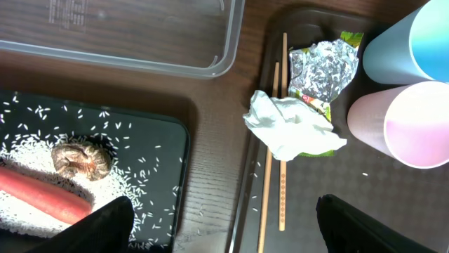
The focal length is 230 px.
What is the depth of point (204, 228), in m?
0.288
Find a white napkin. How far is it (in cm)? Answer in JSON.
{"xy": [293, 130], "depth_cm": 24.5}
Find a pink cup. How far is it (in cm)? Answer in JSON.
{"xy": [398, 117], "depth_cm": 23.9}
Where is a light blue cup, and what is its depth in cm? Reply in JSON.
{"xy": [405, 55], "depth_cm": 19.7}
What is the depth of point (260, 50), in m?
0.274
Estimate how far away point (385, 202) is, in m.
0.288
